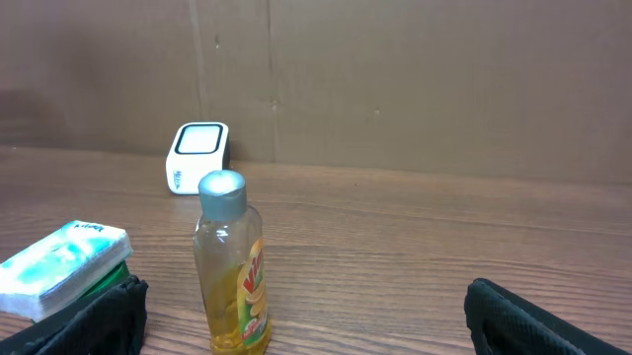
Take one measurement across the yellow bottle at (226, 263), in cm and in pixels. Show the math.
True size ≈ 4.6 cm
Edges: (197, 266), (263, 260)
Size in the image = √((263 - 197)² + (266 - 260)²) = 66 px
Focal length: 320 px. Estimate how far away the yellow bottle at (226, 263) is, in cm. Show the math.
Distance = focal length × true size / size in the image = 320 × 4.6 / 66 = 22.3 cm
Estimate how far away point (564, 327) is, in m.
0.064
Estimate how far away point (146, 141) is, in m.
0.684
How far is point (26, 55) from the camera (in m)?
0.650
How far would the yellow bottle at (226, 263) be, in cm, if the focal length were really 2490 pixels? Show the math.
Distance = focal length × true size / size in the image = 2490 × 4.6 / 66 = 173.5 cm
